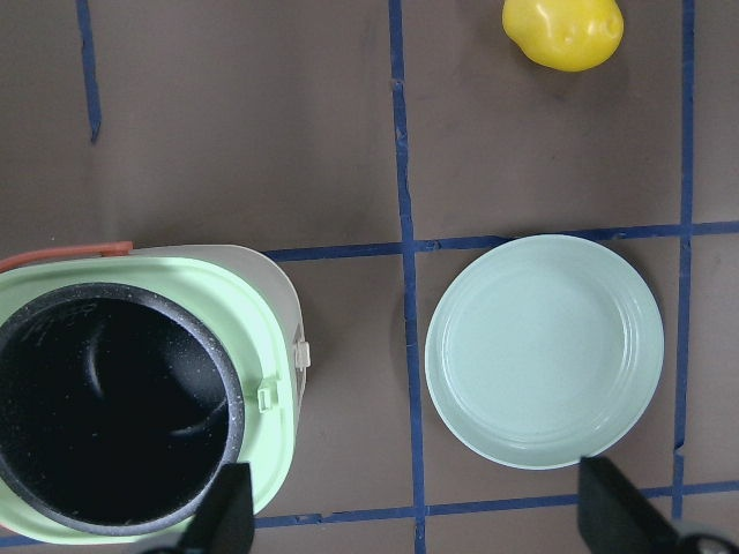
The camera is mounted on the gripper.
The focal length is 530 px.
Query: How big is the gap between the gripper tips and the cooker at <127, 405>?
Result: 0.296m.
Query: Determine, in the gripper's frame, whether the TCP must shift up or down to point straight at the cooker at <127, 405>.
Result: Down.
